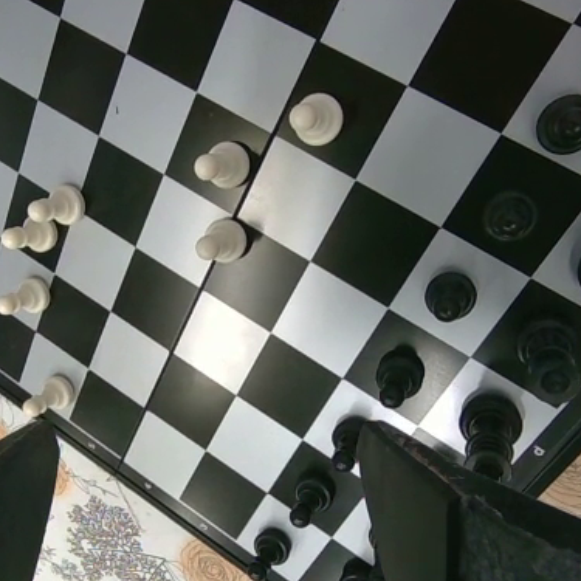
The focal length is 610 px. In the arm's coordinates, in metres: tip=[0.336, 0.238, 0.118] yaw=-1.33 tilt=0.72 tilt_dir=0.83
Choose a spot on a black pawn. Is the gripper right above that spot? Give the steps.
Black pawn: at (398, 371)
Going straight down, the gripper lands at: (310, 347)
Gap right in the picture ≈ 0.033 m
Gap up in the picture ≈ -0.003 m
Picture right, in the arm's axes = (cos(yaw), sin(yaw)) = (cos(-1.33), sin(-1.33)) = (0.238, -0.971)
Picture up, in the arm's axes = (-sin(yaw), cos(yaw)) = (0.971, 0.238)
Move = gap right × picture right + gap up × picture up = 0.033 × (0.238, -0.971) + (-0.003) × (0.971, 0.238) = (0.005, -0.033) m
New position = tip + move = (0.336, 0.238) + (0.005, -0.033) = (0.341, 0.205) m
Length of the move = √(0.005² + (-0.033)²) = 0.033 m
Lined up (within 0.02 m)? 0.033 ≥ 0.02, so no
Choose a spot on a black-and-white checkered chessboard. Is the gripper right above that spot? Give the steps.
Black-and-white checkered chessboard: at (216, 375)
Going straight down, the gripper lands at: (310, 347)
Gap right in the picture ≈ -0.039 m
Gap up in the picture ≈ -0.016 m
Picture right, in the arm's axes = (cos(yaw), sin(yaw)) = (cos(-1.33), sin(-1.33)) = (0.238, -0.971)
Picture up, in the arm's axes = (-sin(yaw), cos(yaw)) = (0.971, 0.238)
Move = gap right × picture right + gap up × picture up = -0.039 × (0.238, -0.971) + (-0.016) × (0.971, 0.238) = (-0.025, 0.034) m
New position = tip + move = (0.336, 0.238) + (-0.025, 0.034) = (0.311, 0.272) m
Length of the move = √((-0.025)² + 0.034²) = 0.042 m
Lined up (within 0.02 m)? 0.042 ≥ 0.02, so no
